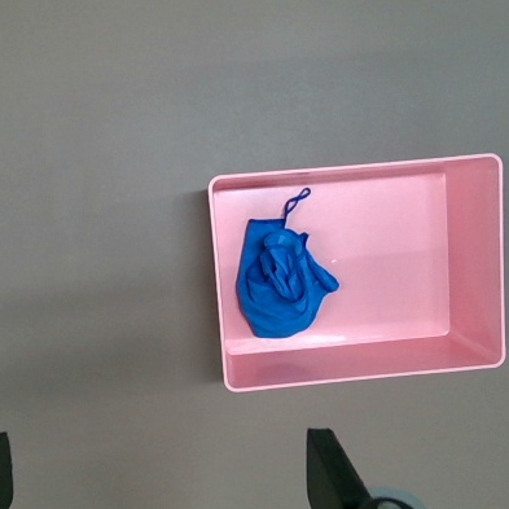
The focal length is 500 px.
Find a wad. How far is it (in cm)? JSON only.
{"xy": [282, 281], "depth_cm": 59.8}
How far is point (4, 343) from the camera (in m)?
0.65
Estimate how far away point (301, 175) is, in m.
0.59
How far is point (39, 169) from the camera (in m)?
0.63
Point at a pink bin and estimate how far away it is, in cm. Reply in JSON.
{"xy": [474, 268], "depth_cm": 59.9}
